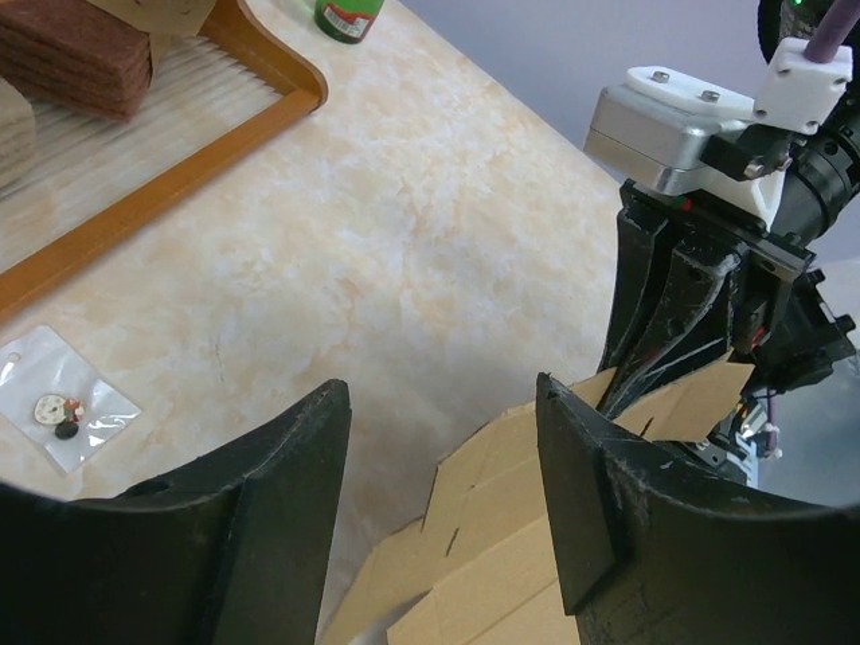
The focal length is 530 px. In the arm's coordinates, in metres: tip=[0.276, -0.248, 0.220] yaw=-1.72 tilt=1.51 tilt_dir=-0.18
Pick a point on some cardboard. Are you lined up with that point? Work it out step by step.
Cardboard: pixel (479, 561)
Where the gripper would land if lowered straight down: (292, 545)
Error right in the picture ≈ 0.119 m
Error up in the picture ≈ 0.002 m
Picture right, in the arm's axes = (cos(yaw), sin(yaw)) = (cos(-1.72), sin(-1.72)) = (-0.149, -0.989)
Picture up, in the arm's axes = (-sin(yaw), cos(yaw)) = (0.989, -0.149)
Move = error right × picture right + error up × picture up = 0.119 × (-0.149, -0.989) + 0.002 × (0.989, -0.149) = (-0.016, -0.118) m
Goal = tip + move = (0.276, -0.248) + (-0.016, -0.118) = (0.260, -0.366) m
Length of the move = √((-0.016)² + (-0.118)²) = 0.119 m
Lined up (within 0.02 m)? 0.119 ≥ 0.02, so no
